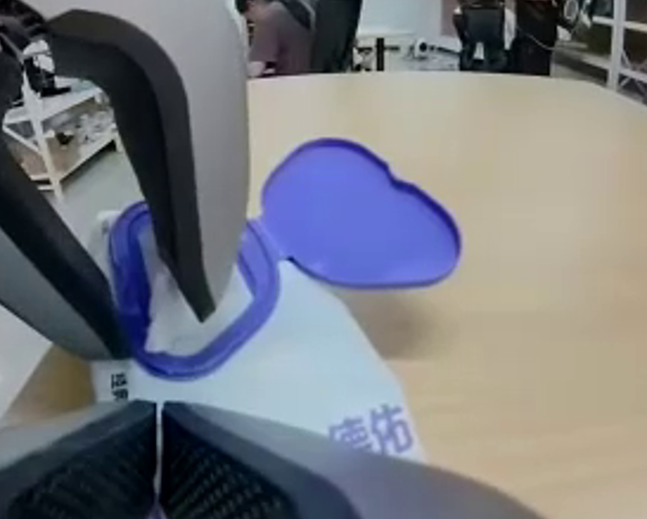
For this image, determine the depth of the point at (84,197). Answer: 1925 mm
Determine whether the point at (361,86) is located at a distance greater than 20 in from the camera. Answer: yes
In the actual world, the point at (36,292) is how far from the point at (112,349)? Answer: 39 mm
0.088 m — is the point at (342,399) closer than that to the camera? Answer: no
